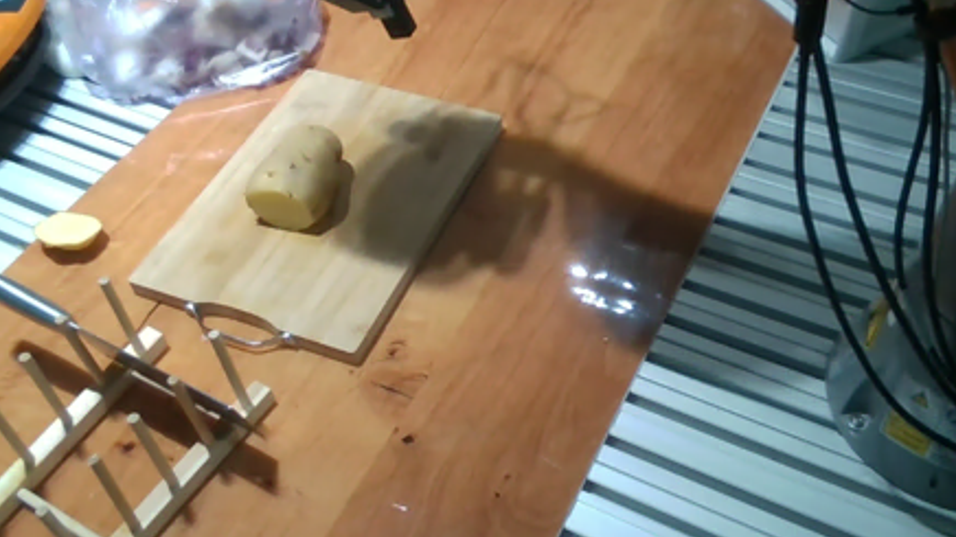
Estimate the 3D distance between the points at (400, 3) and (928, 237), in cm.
44.7
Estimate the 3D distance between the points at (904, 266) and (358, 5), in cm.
45.5
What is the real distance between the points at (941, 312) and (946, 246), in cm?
4.5
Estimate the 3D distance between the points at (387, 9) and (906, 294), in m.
0.45
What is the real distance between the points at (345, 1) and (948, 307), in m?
0.49
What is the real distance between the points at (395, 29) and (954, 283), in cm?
46.6
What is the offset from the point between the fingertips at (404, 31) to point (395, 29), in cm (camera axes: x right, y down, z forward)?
-0.5, 0.2, -2.1
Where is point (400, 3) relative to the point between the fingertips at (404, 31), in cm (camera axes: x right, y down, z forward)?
-0.1, -2.0, -1.8
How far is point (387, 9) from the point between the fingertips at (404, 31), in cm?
3.6
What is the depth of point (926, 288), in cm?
69.1
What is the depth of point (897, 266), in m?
0.73
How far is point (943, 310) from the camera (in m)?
0.68
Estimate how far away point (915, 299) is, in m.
0.70
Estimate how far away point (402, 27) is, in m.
0.83
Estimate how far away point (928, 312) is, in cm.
69.0
